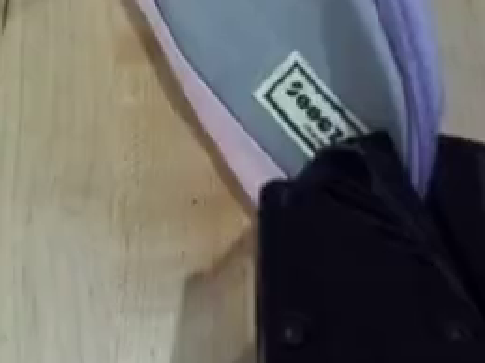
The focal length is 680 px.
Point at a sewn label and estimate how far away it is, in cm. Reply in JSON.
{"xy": [306, 107], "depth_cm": 20.5}
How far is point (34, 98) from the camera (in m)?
0.263
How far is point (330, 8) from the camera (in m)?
0.198
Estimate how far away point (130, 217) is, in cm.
24.6
